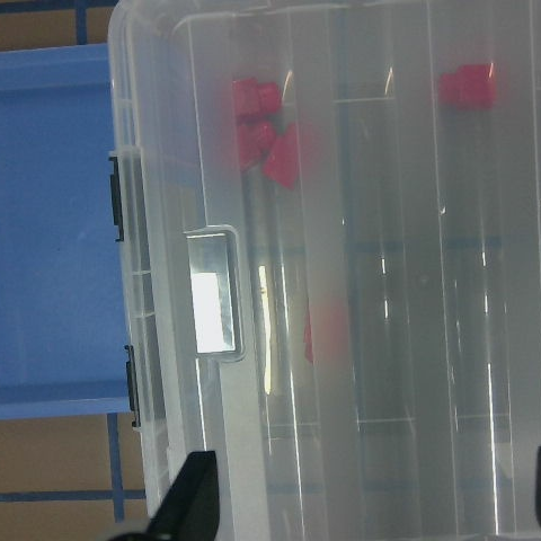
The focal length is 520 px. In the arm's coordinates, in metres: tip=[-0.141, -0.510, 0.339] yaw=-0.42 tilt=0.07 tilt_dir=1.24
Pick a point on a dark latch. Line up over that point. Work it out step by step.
Dark latch: at (116, 197)
Spot straight below the gripper: (352, 318)
Offset right in the image: about -0.137 m
Offset up in the image: about 0.096 m
Image right, in the arm's axes = (cos(yaw), sin(yaw)) = (cos(-0.42), sin(-0.42)) = (0.913, -0.408)
Image up, in the arm's axes = (-sin(yaw), cos(yaw)) = (0.408, 0.913)
Move = offset right * image right + offset up * image up = -0.137 * (0.913, -0.408) + 0.096 * (0.408, 0.913) = (-0.086, 0.144) m
Goal = tip + move = (-0.141, -0.510) + (-0.086, 0.144) = (-0.227, -0.366) m
Distance to move = sqrt((-0.086)^2 + 0.144^2) = 0.168 m
Lined up already (within 0.02 m)? 0.168 >= 0.02, so no
